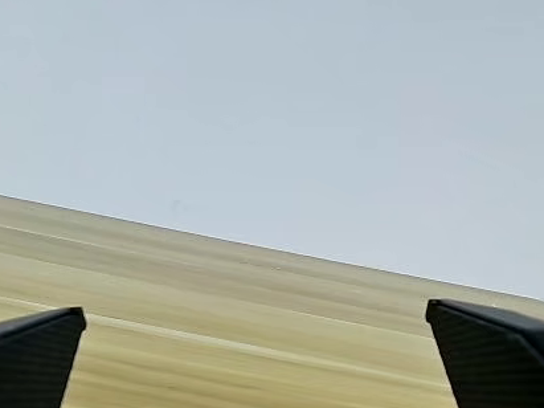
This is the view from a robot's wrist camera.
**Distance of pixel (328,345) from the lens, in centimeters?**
34.0 cm.

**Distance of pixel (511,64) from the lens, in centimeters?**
52.9 cm.

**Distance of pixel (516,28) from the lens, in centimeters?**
52.2 cm.

